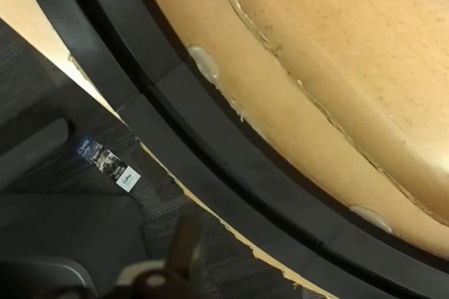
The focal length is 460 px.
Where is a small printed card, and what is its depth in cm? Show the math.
Pixel: (99, 156)
Edges: (79, 141), (135, 184)
Apparent size = √((135 − 79)² + (184 − 141)²) = 71 px
Actual size ≈ 22.4 cm
Distance from the camera = focal length × actual size / apparent size = 460 × 22.4 / 71 = 145.1 cm
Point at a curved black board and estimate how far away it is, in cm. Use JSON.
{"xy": [392, 278], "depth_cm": 34.2}
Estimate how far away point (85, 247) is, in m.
1.220
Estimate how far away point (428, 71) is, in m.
0.336
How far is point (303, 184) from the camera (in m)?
0.324
